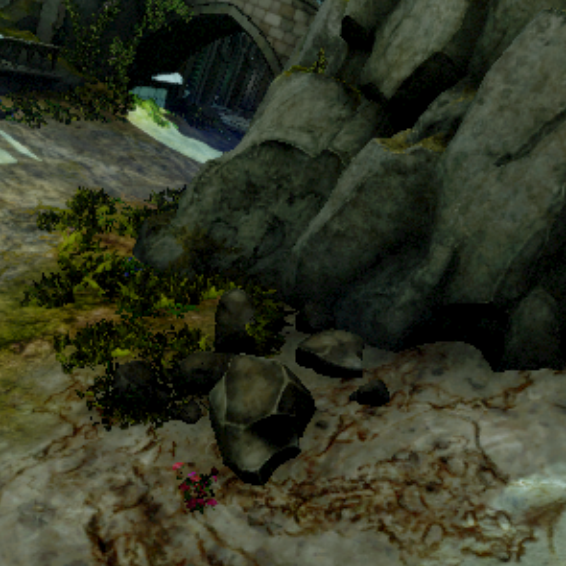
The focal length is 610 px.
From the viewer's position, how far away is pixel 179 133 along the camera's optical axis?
25.5 metres

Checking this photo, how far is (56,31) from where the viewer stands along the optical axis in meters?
20.6

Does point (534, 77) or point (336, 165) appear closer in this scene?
point (534, 77)

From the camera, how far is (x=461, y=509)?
5742 mm

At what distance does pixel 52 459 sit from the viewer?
6377 millimetres

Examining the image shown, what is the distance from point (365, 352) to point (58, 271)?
5.83 m

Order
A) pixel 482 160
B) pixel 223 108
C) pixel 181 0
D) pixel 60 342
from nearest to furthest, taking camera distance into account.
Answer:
pixel 482 160 → pixel 60 342 → pixel 181 0 → pixel 223 108

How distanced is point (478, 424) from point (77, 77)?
19419 mm

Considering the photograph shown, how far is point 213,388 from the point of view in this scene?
6865 mm

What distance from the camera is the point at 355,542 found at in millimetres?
5527

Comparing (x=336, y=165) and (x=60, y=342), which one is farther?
(x=336, y=165)

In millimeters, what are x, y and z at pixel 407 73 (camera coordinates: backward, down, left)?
(-9123, -3128, -1799)

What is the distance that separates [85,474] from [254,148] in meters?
6.90

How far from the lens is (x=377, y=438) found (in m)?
6.48

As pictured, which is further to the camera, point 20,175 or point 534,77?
point 20,175

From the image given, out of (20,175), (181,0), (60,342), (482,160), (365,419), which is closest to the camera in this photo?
(365,419)

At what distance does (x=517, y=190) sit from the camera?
6.86 metres

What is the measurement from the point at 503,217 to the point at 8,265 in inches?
325

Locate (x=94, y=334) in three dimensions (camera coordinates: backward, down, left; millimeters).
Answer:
(-8291, 688, 2619)

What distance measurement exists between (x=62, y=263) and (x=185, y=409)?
11.6 ft

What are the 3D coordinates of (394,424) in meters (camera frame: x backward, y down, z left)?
(-6.60, 1.43, -1.10)

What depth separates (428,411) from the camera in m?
6.70

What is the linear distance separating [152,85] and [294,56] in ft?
30.5
